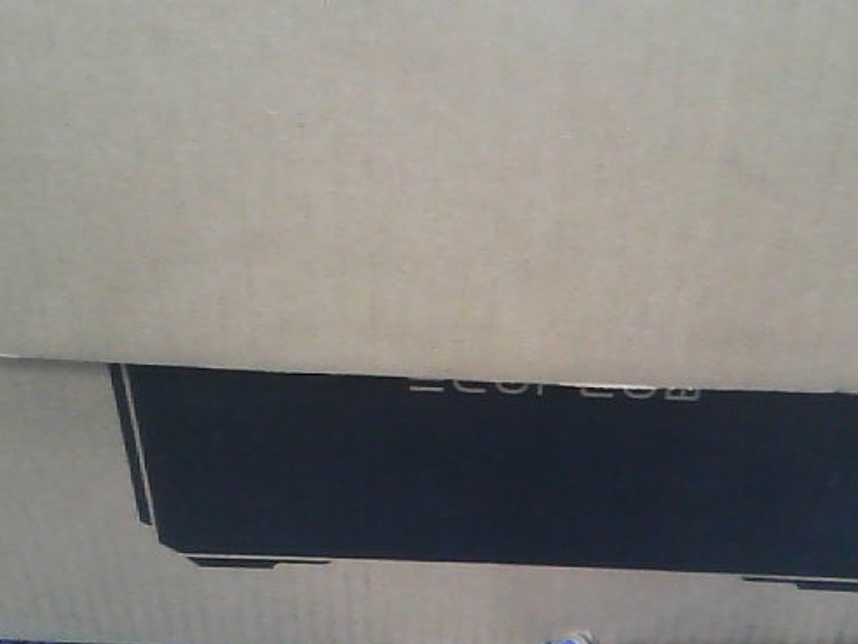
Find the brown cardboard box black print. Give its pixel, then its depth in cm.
(190, 374), 24.5 cm
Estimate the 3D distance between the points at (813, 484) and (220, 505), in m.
0.18
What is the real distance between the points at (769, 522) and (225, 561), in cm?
17.5
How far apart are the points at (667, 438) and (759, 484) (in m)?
0.04
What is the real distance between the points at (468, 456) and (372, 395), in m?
0.04
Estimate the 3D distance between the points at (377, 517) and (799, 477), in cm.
13.1
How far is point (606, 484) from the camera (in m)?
0.26
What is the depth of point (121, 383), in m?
0.25
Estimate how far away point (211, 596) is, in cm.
28.9
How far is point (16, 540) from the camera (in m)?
0.28
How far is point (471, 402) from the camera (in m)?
0.25
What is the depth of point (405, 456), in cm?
26.0
